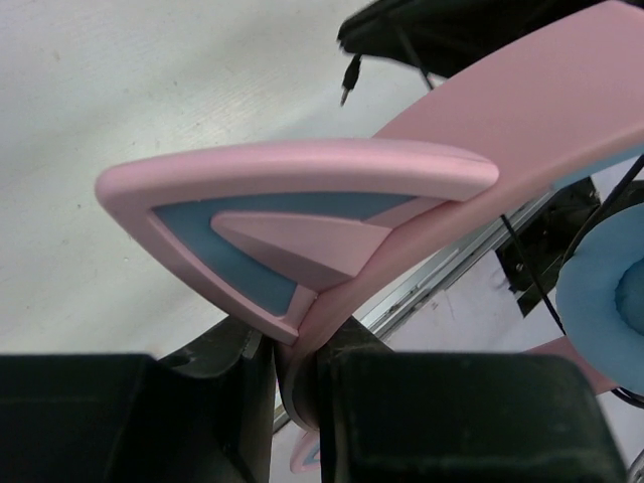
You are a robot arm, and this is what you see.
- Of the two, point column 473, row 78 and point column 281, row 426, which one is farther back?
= point column 281, row 426
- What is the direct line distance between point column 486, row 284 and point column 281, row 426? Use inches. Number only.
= 17.9
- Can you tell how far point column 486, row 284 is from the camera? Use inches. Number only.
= 19.5
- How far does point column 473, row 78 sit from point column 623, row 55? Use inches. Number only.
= 0.9
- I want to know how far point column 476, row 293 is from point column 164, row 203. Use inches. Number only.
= 19.2
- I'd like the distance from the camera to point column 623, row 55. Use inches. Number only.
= 2.5
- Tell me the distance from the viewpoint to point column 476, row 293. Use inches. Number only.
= 19.3
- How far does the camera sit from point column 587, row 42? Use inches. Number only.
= 2.7
